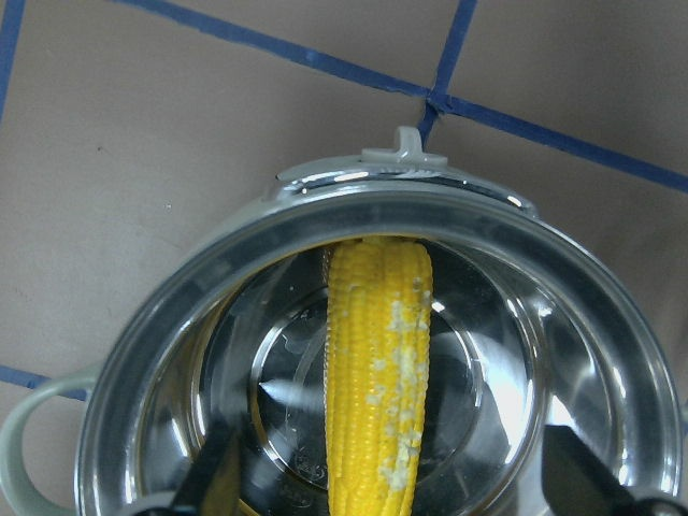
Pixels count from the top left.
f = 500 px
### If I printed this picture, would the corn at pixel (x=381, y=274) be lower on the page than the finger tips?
no

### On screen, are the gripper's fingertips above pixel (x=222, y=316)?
no

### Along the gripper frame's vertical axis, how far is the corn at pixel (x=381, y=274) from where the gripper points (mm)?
44 mm up

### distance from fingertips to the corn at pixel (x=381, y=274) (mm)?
80 mm

